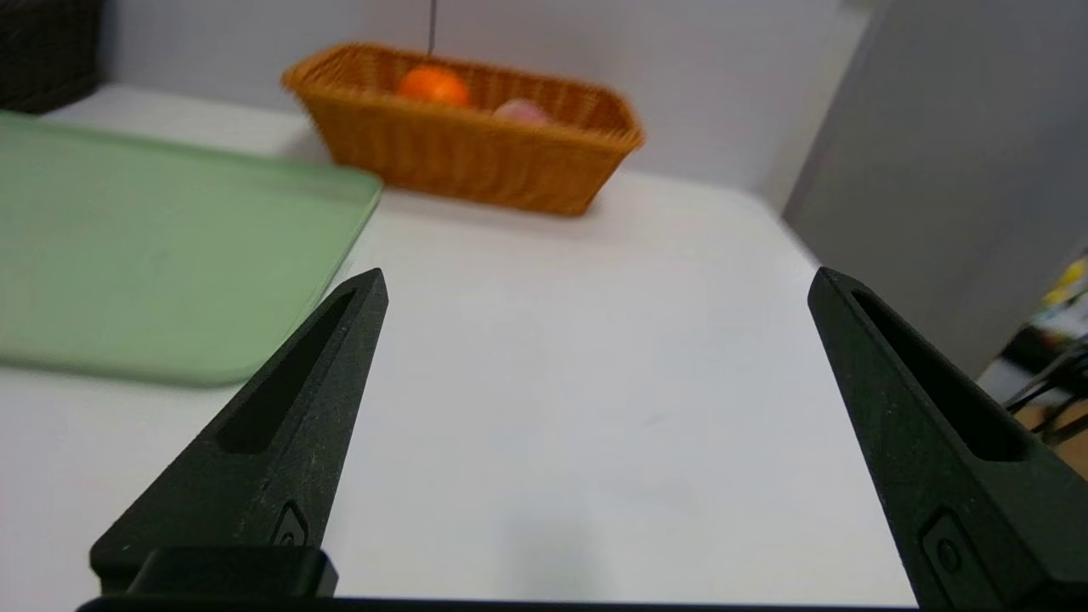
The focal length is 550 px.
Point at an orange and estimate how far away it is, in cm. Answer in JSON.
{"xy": [432, 83], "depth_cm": 48.9}
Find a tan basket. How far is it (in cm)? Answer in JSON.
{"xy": [439, 150], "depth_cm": 44.4}
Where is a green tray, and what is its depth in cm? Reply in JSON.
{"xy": [175, 243], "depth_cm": 35.0}
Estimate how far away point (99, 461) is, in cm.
22.2
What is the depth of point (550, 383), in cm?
30.9
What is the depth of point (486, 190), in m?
0.477
